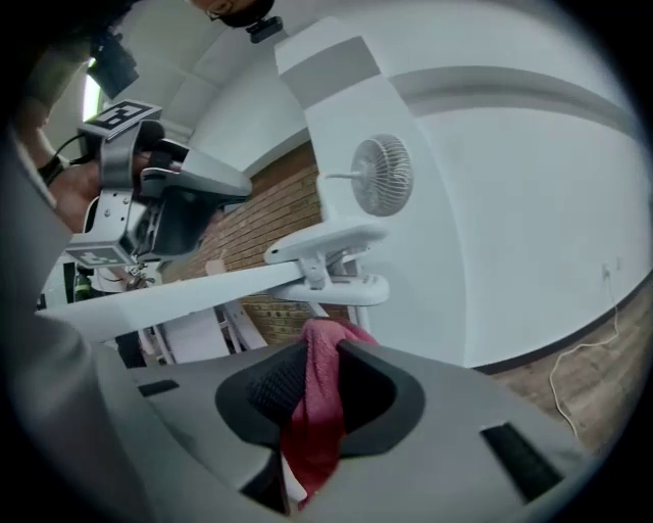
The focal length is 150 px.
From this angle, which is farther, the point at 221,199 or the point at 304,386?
the point at 221,199

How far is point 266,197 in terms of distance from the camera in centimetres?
94.0

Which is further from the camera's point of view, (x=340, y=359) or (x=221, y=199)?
(x=221, y=199)

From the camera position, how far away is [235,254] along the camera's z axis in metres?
1.156

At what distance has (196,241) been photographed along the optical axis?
128 millimetres

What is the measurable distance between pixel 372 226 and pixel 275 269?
3.29 inches

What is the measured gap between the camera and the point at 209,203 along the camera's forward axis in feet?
0.416

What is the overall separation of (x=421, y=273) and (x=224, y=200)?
51.2 centimetres

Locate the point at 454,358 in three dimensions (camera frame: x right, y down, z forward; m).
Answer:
(0.460, 0.342, 0.393)

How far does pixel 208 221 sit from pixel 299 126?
816 millimetres

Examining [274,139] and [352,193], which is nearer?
[352,193]

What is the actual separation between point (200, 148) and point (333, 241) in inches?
80.28

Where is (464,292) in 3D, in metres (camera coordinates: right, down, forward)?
(0.435, 0.097, 0.375)

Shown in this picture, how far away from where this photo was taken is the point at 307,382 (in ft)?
0.288

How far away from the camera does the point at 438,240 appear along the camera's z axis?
0.401 m

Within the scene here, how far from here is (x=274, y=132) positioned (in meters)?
0.698

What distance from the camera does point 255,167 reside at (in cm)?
83.7
